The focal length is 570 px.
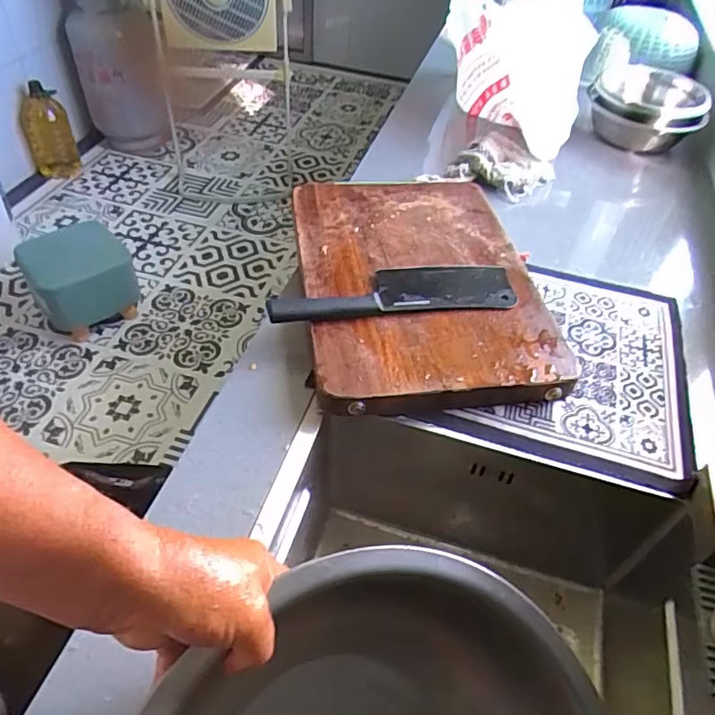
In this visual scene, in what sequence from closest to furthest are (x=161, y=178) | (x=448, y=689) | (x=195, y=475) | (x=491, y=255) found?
1. (x=448, y=689)
2. (x=195, y=475)
3. (x=491, y=255)
4. (x=161, y=178)

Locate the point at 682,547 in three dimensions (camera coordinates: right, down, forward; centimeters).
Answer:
(35.4, 20.7, 62.3)

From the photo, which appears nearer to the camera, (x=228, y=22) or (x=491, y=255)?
(x=491, y=255)

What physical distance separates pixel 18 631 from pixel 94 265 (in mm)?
1416

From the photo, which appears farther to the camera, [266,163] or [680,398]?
[266,163]

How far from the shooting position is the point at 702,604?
0.468 meters

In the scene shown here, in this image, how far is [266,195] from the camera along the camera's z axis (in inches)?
91.24

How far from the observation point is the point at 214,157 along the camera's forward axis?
8.316ft

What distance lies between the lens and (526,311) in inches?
25.94

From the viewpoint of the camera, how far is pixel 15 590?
278 millimetres

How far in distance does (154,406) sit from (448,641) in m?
1.329

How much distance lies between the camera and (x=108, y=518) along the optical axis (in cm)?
28.7

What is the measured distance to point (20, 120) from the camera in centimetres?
224.4

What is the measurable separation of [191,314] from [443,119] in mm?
1020

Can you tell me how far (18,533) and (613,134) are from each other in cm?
104.2

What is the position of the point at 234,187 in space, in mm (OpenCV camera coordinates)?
(-507, -702, 2367)

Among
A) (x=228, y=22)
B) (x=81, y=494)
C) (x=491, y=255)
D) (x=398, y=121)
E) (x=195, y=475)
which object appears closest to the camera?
(x=81, y=494)

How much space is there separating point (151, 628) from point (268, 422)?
28.8 centimetres

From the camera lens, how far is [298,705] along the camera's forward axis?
427mm

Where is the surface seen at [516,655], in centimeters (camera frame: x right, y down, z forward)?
(11.6, 21.8, 41.8)

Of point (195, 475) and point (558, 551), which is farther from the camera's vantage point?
point (558, 551)

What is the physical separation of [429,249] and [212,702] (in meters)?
0.537

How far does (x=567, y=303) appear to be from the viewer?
721mm
